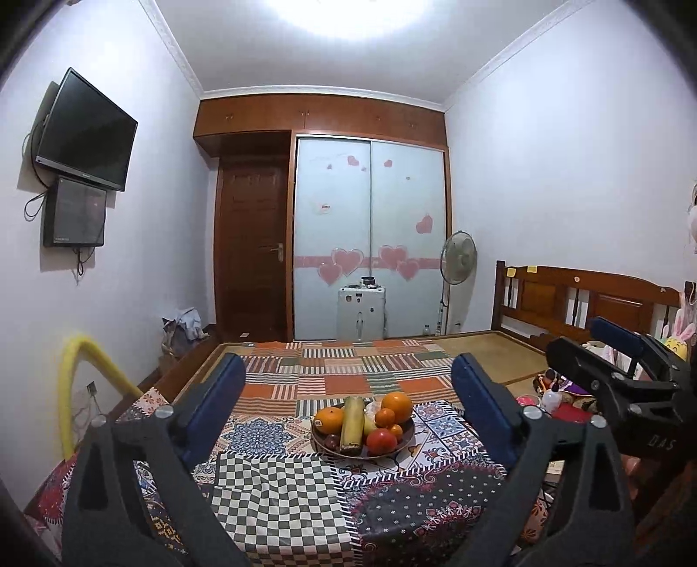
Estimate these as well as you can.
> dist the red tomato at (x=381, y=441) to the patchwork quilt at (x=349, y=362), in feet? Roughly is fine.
3 feet
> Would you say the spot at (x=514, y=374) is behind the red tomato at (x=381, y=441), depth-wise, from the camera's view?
yes
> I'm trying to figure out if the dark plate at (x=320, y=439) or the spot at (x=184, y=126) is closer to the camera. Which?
the dark plate at (x=320, y=439)
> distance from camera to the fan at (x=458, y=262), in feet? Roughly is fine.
6 feet
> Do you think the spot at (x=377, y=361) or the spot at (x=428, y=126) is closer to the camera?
the spot at (x=377, y=361)
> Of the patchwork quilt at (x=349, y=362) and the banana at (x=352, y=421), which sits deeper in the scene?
the patchwork quilt
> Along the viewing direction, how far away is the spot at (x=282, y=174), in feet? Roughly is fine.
9 feet
